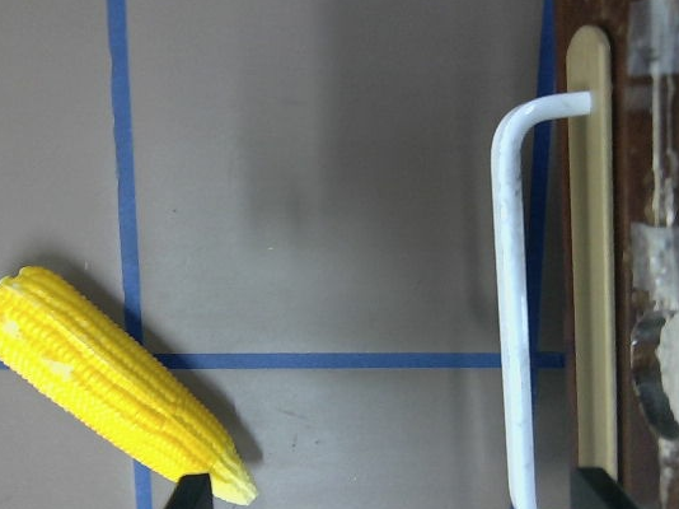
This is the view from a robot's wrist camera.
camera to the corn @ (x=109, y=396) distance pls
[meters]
0.311 meters
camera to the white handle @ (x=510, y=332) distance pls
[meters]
0.211 meters
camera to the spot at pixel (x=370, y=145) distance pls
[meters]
0.343 meters
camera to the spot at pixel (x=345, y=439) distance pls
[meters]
0.372 meters
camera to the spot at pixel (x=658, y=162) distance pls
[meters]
0.166 meters
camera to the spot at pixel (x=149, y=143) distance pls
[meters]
0.337 meters
